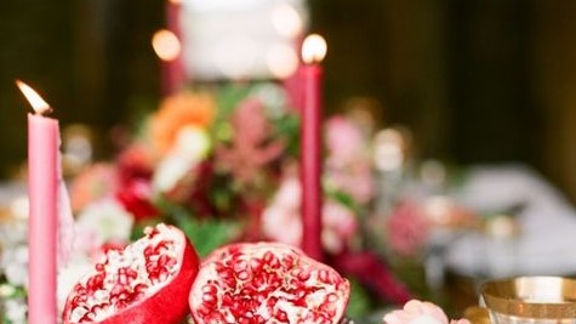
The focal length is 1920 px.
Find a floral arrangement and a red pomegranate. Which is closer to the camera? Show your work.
Floral arrangement: at (232, 198), depth ≈ 175.3 cm
Red pomegranate: at (267, 302), depth ≈ 112.9 cm
Compare the depths: 112.9 < 175.3
Closer to the camera: red pomegranate
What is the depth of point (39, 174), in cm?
113.5
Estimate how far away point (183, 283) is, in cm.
113.8
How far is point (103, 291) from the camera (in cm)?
114.6
